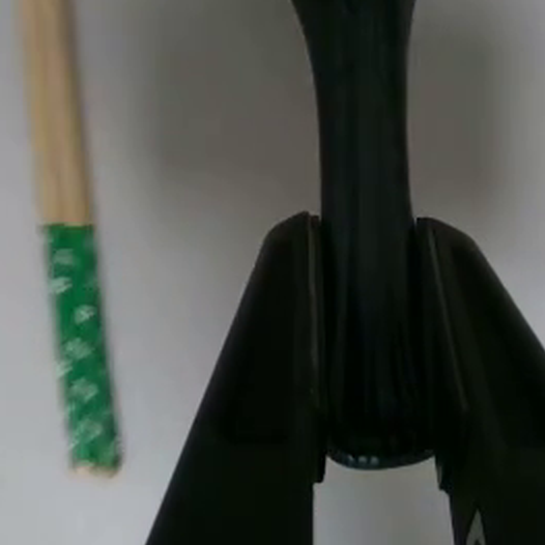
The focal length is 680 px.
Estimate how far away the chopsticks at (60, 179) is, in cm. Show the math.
Real size ≈ 1.5 cm
Edges: (36, 182), (88, 176)
Size in pixels = √((88 - 36)² + (182 - 176)²) = 52 px
Distance from the camera = focal length × real size / size in pixels = 680 × 1.5 / 52 = 19.6 cm
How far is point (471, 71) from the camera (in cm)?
18.7
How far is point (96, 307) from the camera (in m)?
0.199
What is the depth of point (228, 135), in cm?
19.4
